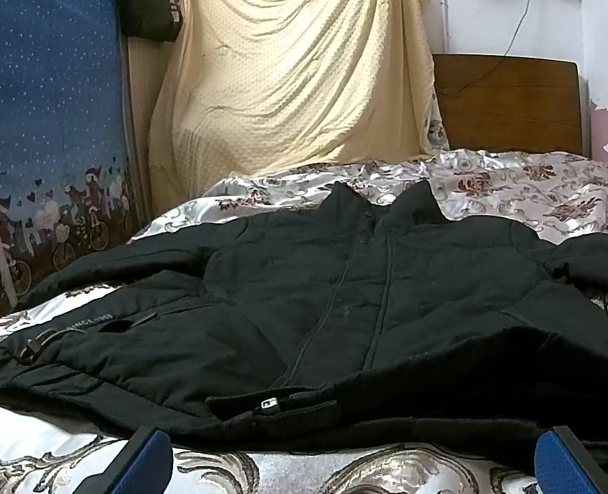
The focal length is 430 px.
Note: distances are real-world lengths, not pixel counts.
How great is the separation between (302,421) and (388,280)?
0.33m

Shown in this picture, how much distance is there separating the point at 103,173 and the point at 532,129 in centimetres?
180.6

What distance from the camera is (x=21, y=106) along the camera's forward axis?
3.153ft

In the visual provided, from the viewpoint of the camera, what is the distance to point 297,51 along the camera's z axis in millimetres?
1701

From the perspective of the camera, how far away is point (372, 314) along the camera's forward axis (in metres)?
0.41

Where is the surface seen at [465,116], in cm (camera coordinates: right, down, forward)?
(72.6, -62.7, 183.8)

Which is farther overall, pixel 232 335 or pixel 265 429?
pixel 232 335

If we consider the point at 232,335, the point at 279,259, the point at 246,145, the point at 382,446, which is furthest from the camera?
the point at 246,145

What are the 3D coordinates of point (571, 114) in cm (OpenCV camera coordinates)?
(124.5, -68.3, 171.0)

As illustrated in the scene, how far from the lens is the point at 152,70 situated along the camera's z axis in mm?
1653

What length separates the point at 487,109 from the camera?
1.81 metres

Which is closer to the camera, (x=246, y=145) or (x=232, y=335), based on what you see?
(x=232, y=335)

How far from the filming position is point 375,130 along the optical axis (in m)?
1.69

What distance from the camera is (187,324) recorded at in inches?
12.16

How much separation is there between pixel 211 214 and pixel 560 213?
76.3 cm

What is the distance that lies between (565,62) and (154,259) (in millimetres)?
2043

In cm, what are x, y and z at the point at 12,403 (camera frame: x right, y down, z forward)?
(-18.9, 9.0, 21.4)

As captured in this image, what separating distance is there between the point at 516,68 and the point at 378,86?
28.11 inches

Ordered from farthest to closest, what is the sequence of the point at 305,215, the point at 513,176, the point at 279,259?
the point at 513,176
the point at 305,215
the point at 279,259

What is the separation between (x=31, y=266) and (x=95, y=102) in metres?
0.59

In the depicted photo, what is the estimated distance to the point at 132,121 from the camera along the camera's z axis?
161.7 cm

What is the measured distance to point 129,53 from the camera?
60.51 inches

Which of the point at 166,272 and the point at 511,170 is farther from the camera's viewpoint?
the point at 511,170
